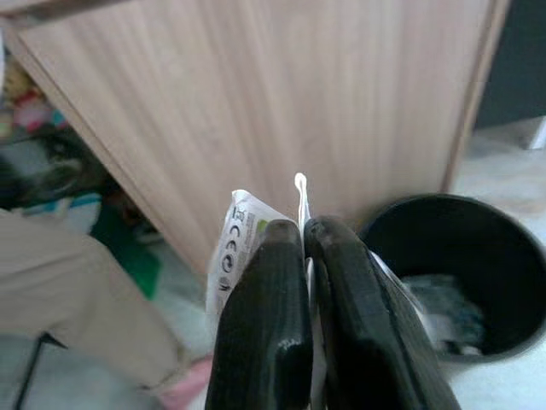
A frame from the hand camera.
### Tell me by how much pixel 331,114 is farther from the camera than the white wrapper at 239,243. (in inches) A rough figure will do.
About 16 inches

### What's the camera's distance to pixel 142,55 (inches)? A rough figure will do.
About 17 inches

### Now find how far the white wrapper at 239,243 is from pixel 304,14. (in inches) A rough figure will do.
About 15 inches

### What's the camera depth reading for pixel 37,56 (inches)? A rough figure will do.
About 16 inches

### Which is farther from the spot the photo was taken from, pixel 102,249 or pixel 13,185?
Pixel 13,185

